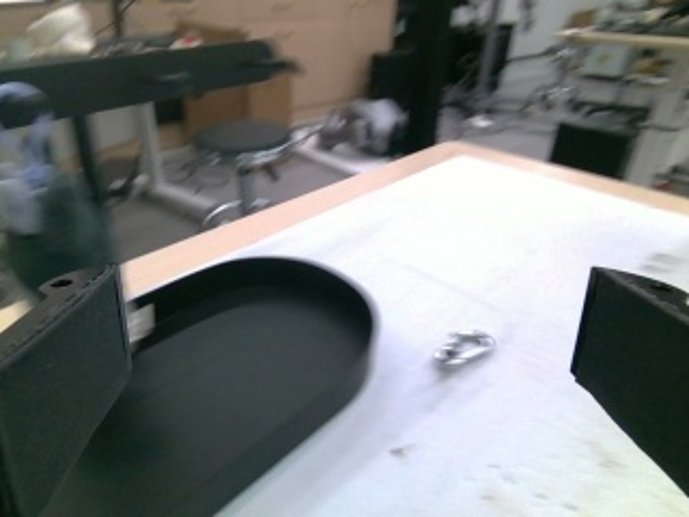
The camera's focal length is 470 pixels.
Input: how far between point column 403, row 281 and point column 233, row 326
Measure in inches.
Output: About 6.1 inches
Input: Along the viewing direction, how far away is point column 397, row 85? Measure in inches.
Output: About 129.0 inches
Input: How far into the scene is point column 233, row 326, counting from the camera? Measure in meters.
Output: About 0.345 meters
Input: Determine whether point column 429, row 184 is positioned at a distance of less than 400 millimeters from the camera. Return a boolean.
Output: False
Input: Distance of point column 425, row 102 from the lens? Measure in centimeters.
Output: About 154.9 centimeters
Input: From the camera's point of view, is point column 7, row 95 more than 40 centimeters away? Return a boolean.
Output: False
